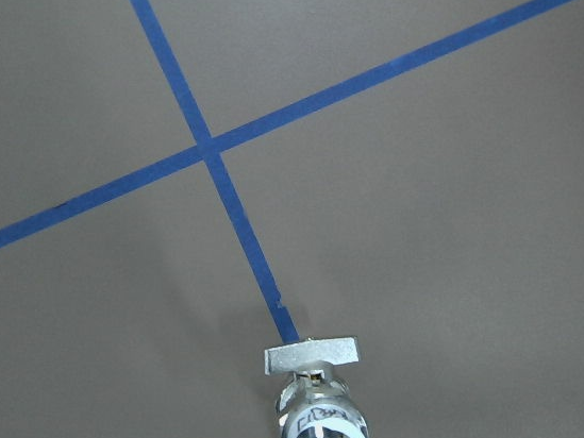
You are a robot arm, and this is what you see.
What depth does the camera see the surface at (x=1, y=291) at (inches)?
Roughly 11.3 in.
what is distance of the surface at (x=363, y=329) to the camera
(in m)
Maybe 0.297 m.
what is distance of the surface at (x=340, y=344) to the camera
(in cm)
The depth is 24.7 cm.
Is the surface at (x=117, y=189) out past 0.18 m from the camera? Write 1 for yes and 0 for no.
1
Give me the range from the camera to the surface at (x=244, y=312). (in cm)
Maybe 29.3 cm.
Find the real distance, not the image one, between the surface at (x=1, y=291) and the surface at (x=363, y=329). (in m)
Around 0.217 m, point to point.
